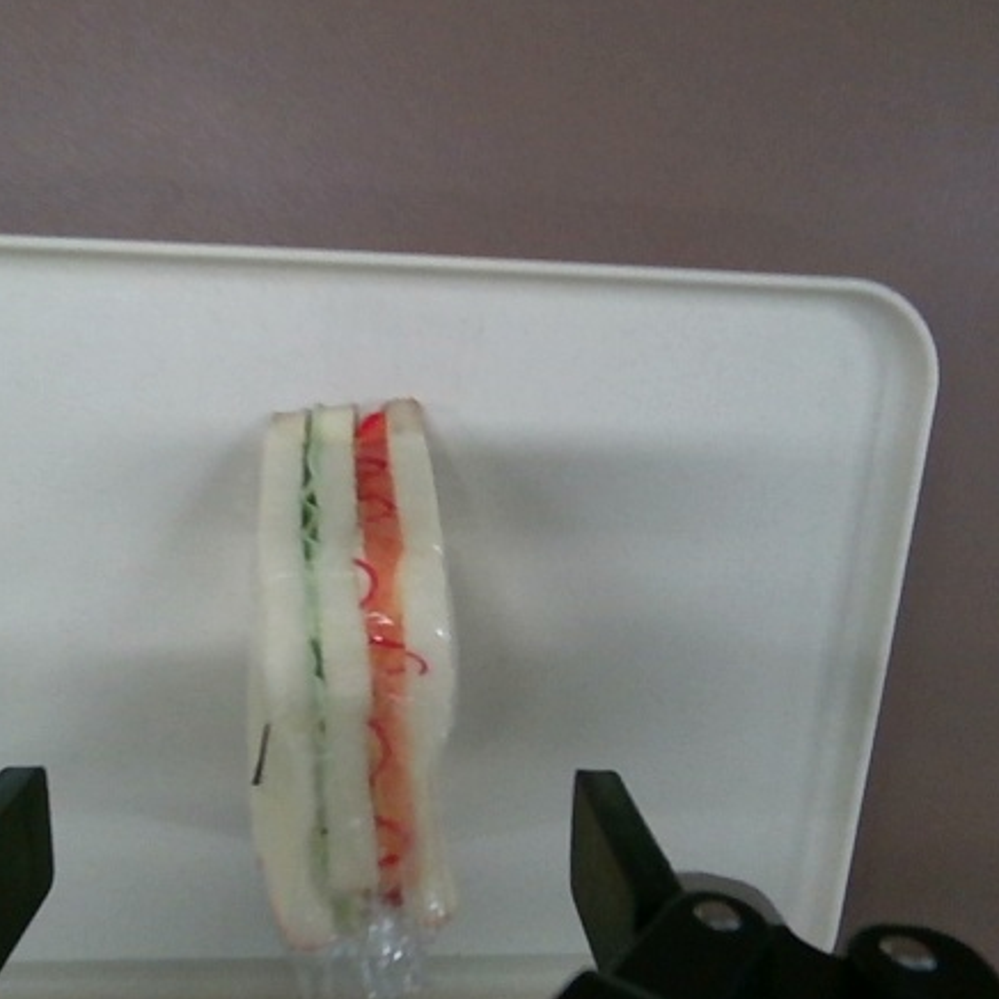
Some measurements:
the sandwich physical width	54 mm
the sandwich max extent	151 mm
